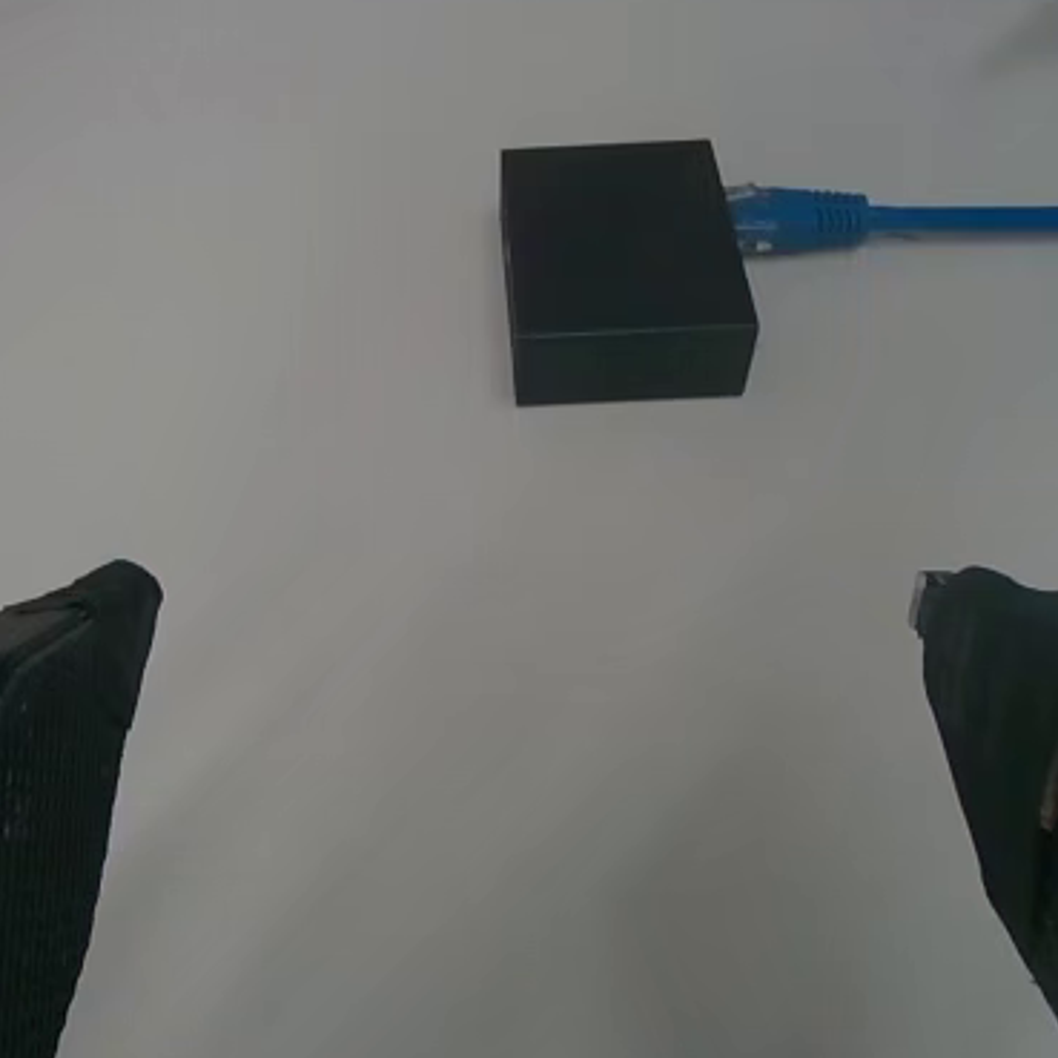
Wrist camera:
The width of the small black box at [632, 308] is 4.3 cm.
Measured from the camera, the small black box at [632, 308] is 20.5 cm away.
